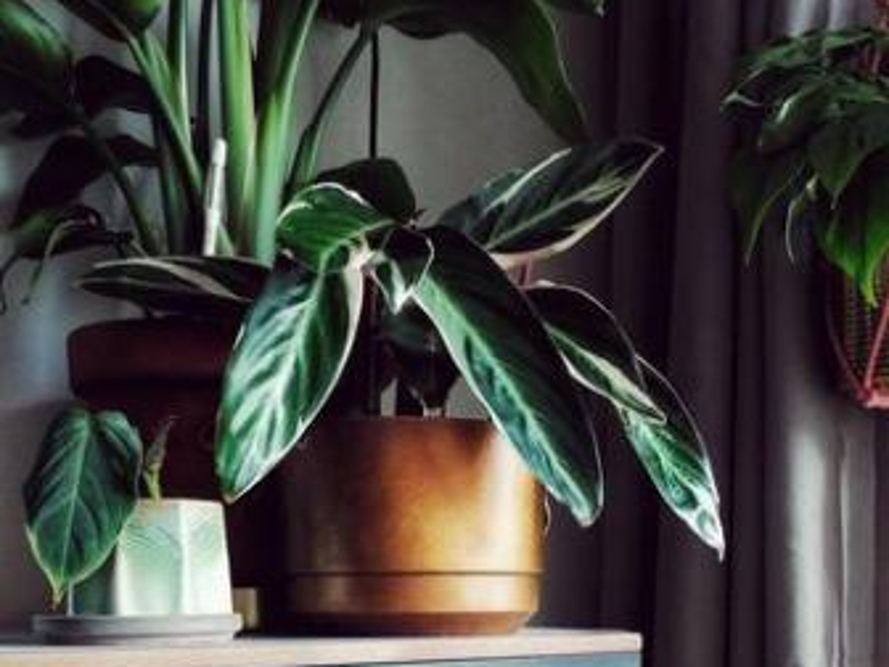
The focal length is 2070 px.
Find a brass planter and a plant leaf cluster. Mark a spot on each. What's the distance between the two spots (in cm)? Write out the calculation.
Brass planter: at (411, 530), depth ~ 120.3 cm
Plant leaf cluster: at (440, 326), depth ~ 114.0 cm
Gap in the image plane ~ 11.4 cm
Depth gap = 120.3 - 114.0 = 6.3 cm
Distance = sqrt(gap in the image plane**2 + depth gap**2) = sqrt(11.4**2 + 6.3**2) = 13.0 cm
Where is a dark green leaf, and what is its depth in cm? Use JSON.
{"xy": [511, 369], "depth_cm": 114.7}
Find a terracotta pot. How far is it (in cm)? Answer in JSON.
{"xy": [183, 395], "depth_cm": 124.0}
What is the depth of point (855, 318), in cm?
140.6
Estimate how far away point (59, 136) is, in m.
1.39
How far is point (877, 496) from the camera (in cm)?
154.9
